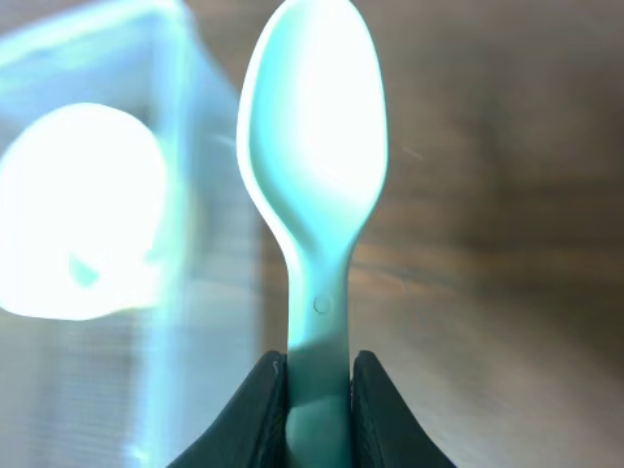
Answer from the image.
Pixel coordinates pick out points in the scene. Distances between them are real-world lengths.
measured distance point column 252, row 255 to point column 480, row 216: 131mm.
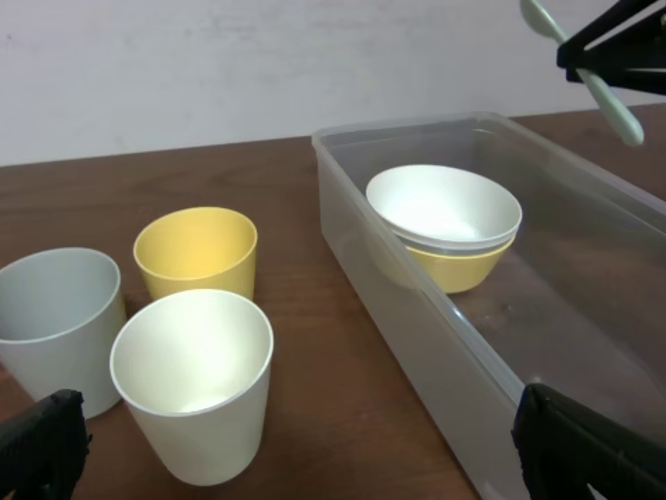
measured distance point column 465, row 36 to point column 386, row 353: 464mm.
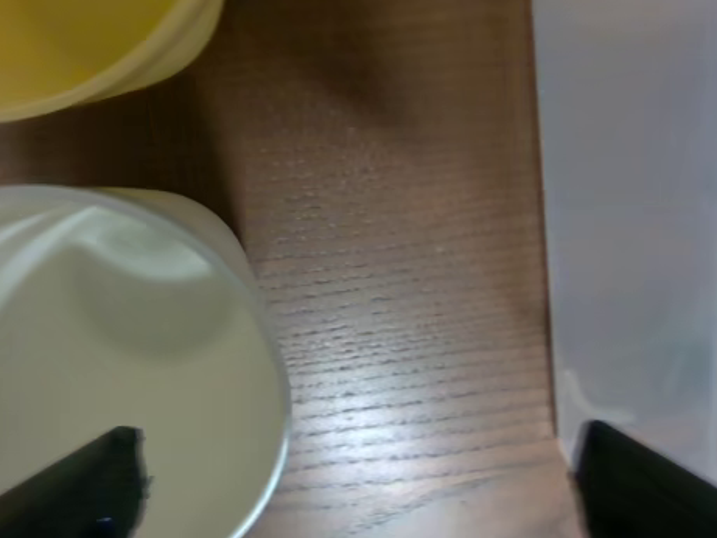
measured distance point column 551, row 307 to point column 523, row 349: 19mm.
